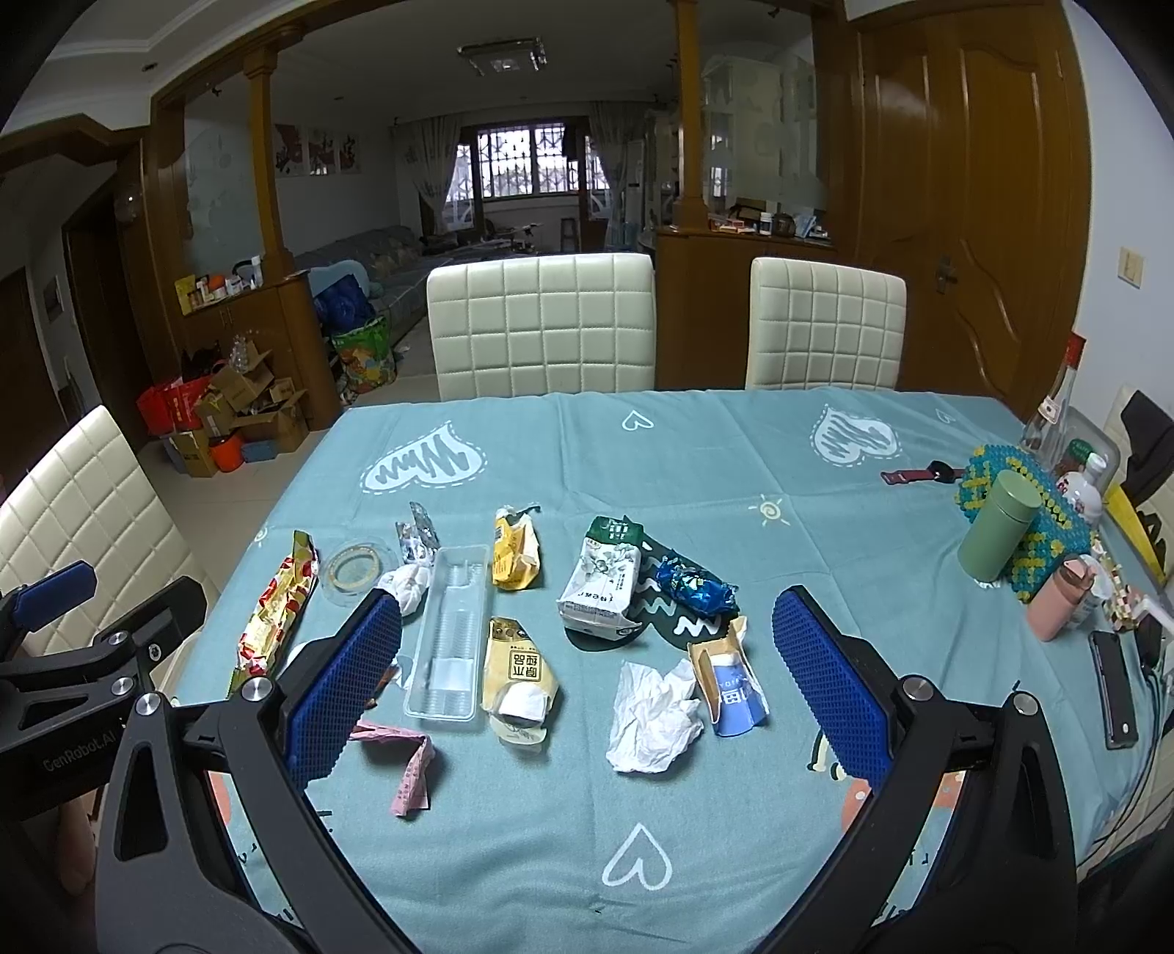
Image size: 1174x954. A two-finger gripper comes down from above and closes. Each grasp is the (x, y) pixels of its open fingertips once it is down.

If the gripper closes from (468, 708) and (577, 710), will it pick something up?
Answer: Yes

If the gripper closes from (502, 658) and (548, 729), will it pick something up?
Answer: No

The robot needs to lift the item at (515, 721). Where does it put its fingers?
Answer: [[478, 688], [572, 696]]

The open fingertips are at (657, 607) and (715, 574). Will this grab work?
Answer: Yes

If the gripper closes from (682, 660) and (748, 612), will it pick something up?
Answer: No

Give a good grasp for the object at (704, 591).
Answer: [[695, 638], [697, 559]]

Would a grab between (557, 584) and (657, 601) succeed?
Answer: Yes

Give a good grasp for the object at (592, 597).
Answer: [[575, 557], [645, 608]]

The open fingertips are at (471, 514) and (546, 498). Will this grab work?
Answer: No

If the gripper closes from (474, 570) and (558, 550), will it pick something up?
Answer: Yes

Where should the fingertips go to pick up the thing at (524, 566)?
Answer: [[485, 554], [547, 547]]

